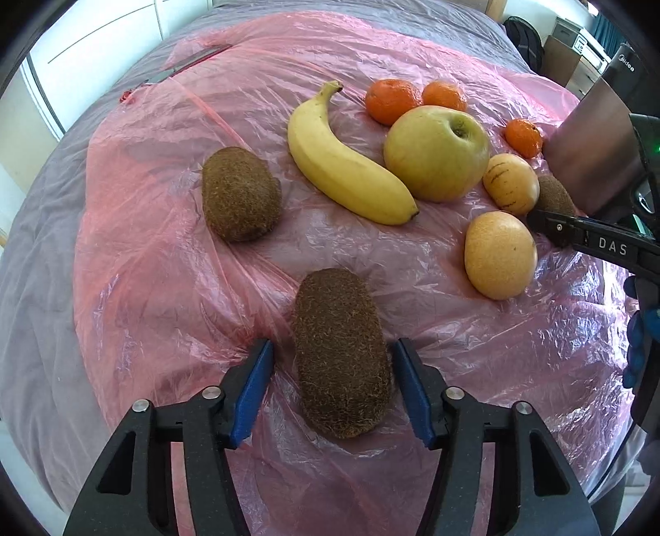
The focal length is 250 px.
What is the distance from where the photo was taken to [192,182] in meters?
0.132

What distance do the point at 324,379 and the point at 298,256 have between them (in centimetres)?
6.5

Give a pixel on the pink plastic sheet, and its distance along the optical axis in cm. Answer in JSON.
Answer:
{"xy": [165, 289], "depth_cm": 10.2}

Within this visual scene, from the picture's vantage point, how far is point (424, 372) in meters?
0.084

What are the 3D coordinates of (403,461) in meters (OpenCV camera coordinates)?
(0.033, 0.084, 0.090)

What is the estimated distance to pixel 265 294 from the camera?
114mm

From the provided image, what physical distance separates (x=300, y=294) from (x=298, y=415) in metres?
0.052

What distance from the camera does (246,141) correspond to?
0.497ft

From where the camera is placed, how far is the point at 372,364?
90mm

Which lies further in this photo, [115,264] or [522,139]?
[522,139]

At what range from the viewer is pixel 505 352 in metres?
0.105

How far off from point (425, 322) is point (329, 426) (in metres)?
0.068

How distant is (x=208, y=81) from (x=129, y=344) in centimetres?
25.0

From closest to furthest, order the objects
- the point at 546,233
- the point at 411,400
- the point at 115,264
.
the point at 411,400, the point at 115,264, the point at 546,233

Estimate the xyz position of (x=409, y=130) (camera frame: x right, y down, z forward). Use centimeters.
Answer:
(4.6, -8.6, 12.5)

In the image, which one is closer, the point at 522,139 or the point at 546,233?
the point at 546,233

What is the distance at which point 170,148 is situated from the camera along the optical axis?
14.2 centimetres

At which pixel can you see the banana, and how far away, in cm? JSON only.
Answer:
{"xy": [342, 165], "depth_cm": 13.0}

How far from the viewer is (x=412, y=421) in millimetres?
74
